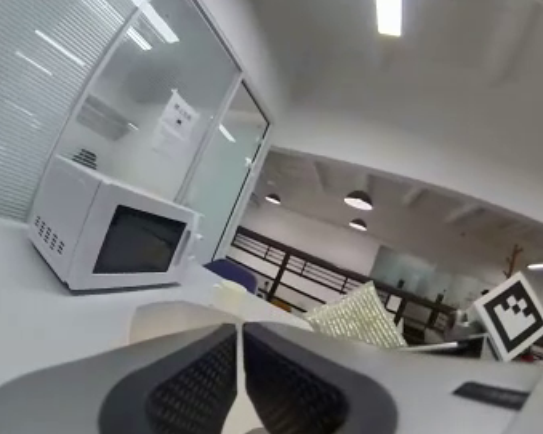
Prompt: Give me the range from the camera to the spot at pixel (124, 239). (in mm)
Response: 479 mm.

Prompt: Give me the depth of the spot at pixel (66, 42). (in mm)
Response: 741 mm.

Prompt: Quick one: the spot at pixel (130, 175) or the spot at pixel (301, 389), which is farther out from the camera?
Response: The spot at pixel (130, 175).

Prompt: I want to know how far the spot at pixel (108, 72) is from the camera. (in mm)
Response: 1009 mm.

